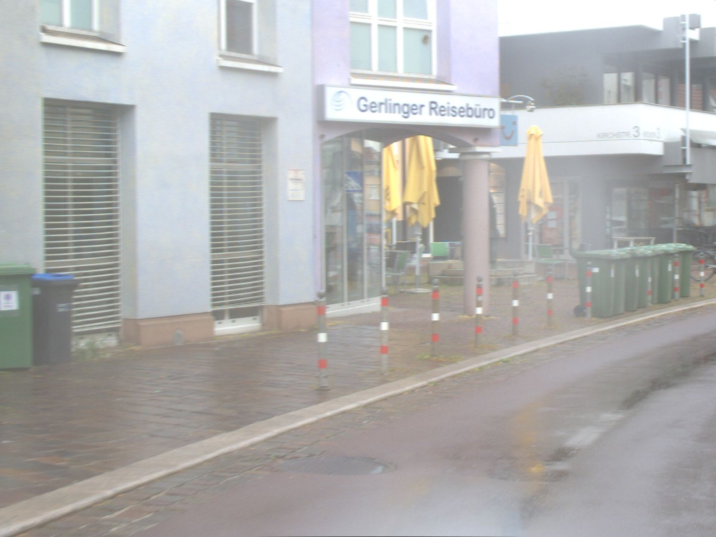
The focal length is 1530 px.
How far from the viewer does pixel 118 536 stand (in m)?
7.75

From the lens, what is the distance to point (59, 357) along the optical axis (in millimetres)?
15704

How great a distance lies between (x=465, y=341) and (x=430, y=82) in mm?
5026

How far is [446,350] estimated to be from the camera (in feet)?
57.1

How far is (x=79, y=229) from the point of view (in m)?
17.2

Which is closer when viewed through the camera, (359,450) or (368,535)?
(368,535)

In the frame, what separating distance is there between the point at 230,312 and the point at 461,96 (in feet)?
17.8

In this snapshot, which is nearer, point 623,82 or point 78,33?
point 78,33

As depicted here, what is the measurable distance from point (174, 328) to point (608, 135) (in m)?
26.7

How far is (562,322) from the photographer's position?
73.4 ft

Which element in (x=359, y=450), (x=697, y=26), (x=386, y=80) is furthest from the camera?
(x=697, y=26)

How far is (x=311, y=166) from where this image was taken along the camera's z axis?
20692mm

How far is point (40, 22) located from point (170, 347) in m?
4.04

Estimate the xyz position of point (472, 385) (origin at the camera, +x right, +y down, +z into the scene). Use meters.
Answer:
(1.11, 1.14, 14.92)

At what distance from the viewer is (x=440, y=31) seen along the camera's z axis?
23.3 m

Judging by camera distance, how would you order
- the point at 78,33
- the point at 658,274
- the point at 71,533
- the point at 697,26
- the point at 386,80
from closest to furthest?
1. the point at 71,533
2. the point at 78,33
3. the point at 386,80
4. the point at 658,274
5. the point at 697,26

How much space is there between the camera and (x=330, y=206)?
21.5 meters

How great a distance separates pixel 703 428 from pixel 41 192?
7.65 m

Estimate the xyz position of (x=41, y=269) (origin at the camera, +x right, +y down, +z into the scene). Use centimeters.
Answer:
(-313, 0, 1520)

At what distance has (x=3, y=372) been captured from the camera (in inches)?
589

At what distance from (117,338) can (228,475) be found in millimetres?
8160

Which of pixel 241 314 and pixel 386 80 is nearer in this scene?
pixel 241 314

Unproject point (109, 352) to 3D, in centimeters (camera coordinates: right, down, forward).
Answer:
(-275, 93, 1700)
